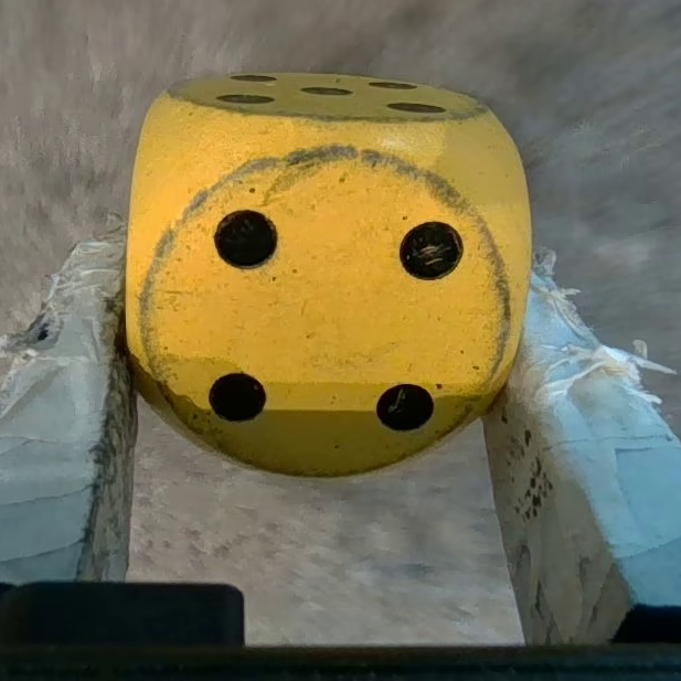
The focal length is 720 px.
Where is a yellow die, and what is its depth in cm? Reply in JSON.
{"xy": [331, 204], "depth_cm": 8.9}
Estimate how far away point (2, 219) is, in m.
0.147
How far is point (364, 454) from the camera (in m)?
0.101
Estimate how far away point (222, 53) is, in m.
0.133
